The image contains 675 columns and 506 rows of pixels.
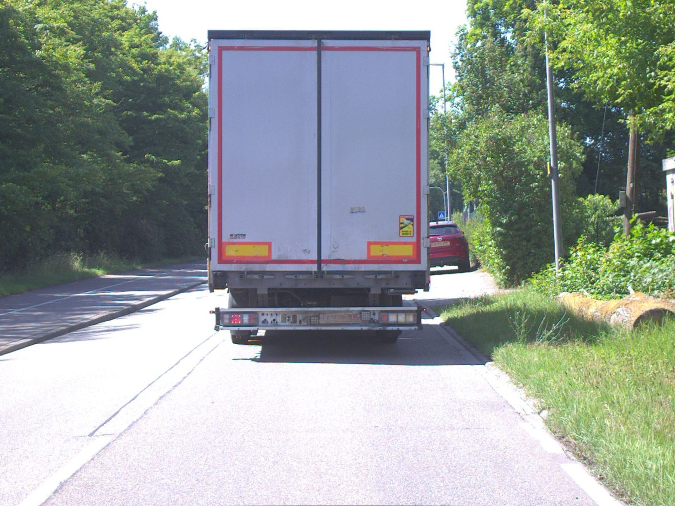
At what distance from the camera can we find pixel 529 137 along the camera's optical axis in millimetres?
33355

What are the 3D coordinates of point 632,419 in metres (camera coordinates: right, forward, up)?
(1.93, 9.49, -1.08)

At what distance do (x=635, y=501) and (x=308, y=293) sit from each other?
39.0ft

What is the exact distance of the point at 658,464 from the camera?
7975 millimetres

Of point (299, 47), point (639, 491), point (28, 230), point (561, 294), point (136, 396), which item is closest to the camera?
point (639, 491)

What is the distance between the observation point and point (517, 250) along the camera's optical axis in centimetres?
3295

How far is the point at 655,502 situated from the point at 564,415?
127 inches

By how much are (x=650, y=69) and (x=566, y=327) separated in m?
3.36

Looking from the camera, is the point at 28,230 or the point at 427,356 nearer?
the point at 427,356

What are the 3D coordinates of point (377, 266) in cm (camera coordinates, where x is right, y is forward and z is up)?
(45, 1618, -15)

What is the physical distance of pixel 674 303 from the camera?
52.7 feet

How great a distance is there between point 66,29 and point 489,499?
1726 inches

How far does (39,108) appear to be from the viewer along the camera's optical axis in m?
45.3

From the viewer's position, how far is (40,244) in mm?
56178

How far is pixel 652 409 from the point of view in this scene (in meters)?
9.86

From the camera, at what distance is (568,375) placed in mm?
12761

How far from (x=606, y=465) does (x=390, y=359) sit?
25.2ft

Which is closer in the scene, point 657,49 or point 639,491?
point 639,491

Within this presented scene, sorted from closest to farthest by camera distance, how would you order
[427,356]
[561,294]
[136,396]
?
[136,396], [427,356], [561,294]

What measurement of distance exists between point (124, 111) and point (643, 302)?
45.5m

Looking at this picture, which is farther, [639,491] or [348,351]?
[348,351]

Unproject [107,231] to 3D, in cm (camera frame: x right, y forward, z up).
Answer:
(-1078, 6775, 100)

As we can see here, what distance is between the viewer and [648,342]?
50.1ft
